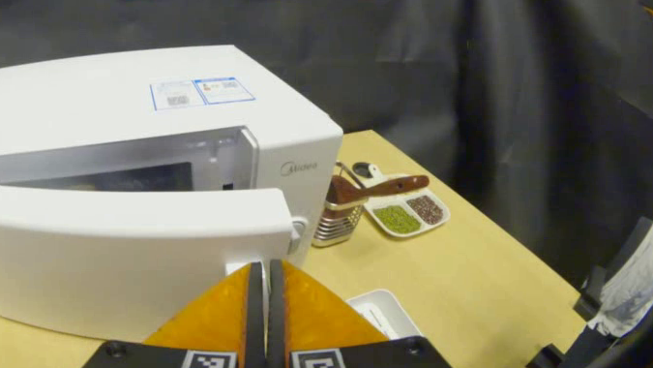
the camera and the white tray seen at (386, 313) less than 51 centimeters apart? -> yes
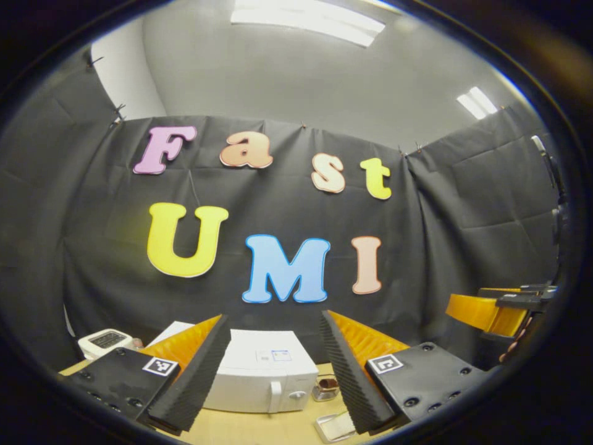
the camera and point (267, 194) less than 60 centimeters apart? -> no
